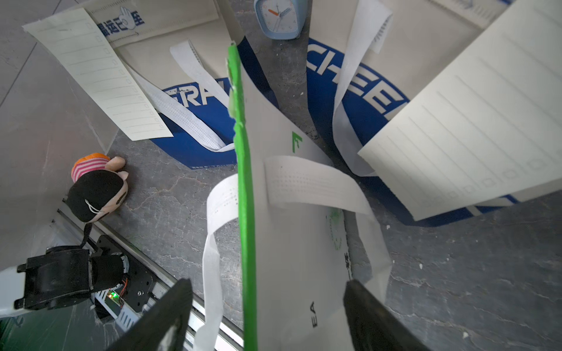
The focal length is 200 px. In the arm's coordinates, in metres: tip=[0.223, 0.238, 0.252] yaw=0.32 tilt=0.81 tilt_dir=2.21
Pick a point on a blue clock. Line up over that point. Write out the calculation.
Blue clock: at (282, 15)
Going straight down, the gripper lands at: (272, 287)
Gap right in the image ≈ -0.037 m, after correcting for the viewing angle (in raw pixels, the point is right of the landing spot)
Gap up in the image ≈ 0.404 m
Image right, in the arm's axes = (cos(yaw), sin(yaw)) = (cos(0.32), sin(0.32)) = (0.949, 0.315)
Image up, in the arm's axes = (-sin(yaw), cos(yaw)) = (-0.315, 0.949)
Move = gap right × image right + gap up × image up = -0.037 × (0.949, 0.315) + 0.404 × (-0.315, 0.949) = (-0.162, 0.372) m
New position = tip + move = (0.223, 0.238) + (-0.162, 0.372) = (0.061, 0.610) m
Distance to move = √((-0.162)² + 0.372²) = 0.406 m
Lined up before moving (within 0.02 m)? 0.406 ≥ 0.02, so no
